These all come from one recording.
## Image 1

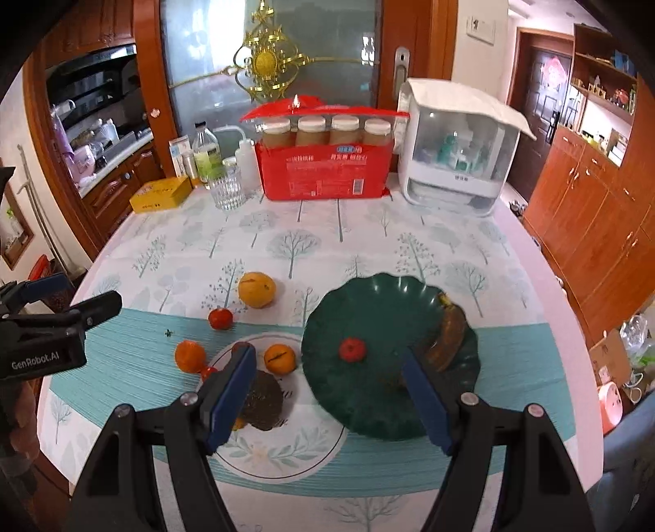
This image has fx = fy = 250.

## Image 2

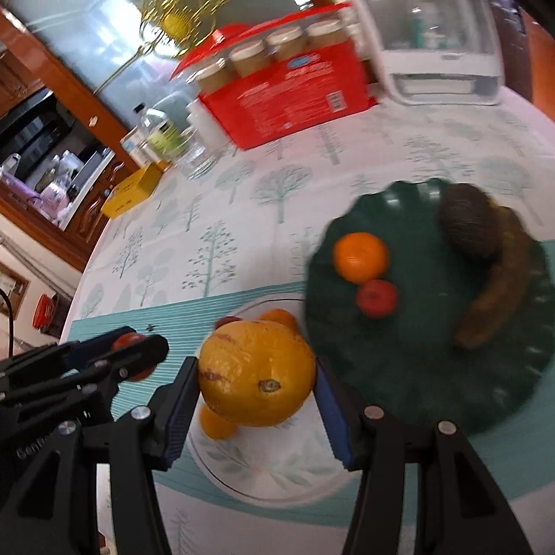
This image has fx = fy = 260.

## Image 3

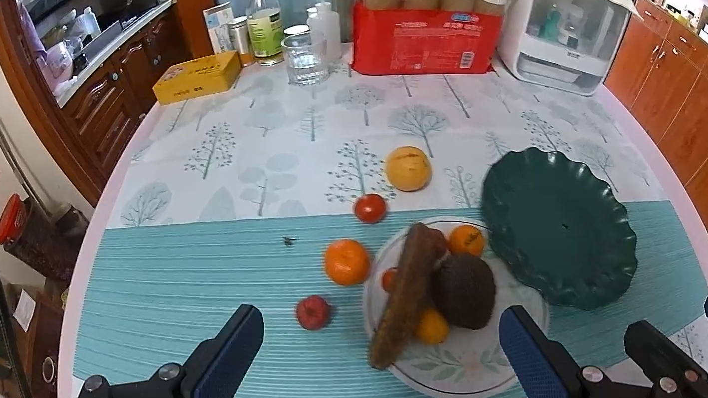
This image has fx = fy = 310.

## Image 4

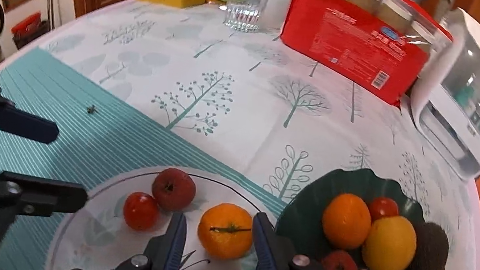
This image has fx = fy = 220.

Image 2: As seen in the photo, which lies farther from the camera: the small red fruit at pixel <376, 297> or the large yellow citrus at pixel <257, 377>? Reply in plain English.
The small red fruit, it's more distant.
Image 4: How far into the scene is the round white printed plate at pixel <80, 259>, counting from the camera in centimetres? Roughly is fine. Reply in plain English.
13 cm from the camera.
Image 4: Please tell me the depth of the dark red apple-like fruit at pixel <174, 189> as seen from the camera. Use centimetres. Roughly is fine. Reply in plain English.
Estimated at 15 cm.
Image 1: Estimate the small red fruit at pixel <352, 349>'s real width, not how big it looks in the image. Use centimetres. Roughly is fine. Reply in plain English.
4 cm or so.
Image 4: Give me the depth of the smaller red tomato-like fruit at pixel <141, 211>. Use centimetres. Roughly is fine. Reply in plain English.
The camera is 15 cm from the smaller red tomato-like fruit at pixel <141, 211>.
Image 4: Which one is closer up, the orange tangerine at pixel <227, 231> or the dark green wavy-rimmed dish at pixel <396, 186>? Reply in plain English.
The orange tangerine is the nearer one.
